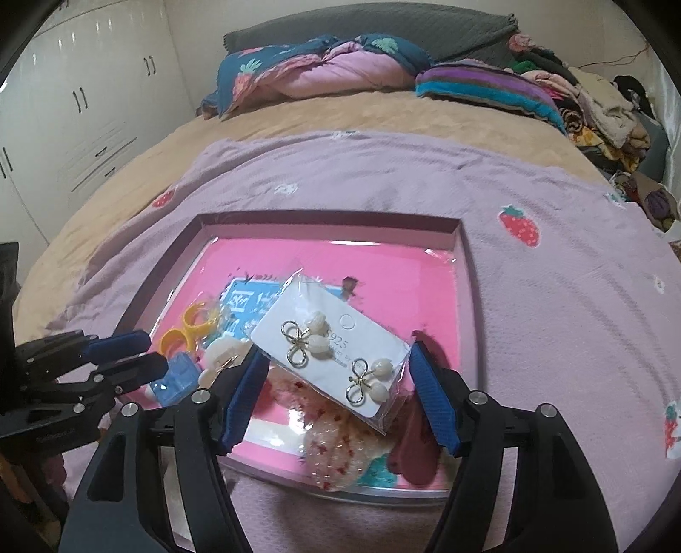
Work out how far the spot at pixel (x=417, y=297) is from the camera's viewpoint. (Unit: centimeters) Return JSON.
Answer: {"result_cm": 21.4}
Work out how far the spot at pixel (x=325, y=104) is from the camera's viewpoint. (Unit: centimeters) Return JSON.
Answer: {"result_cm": 78.4}
Work out how far the spot at pixel (x=437, y=281) is from the camera's viewpoint. (Unit: centimeters) Return JSON.
Answer: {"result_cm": 22.3}
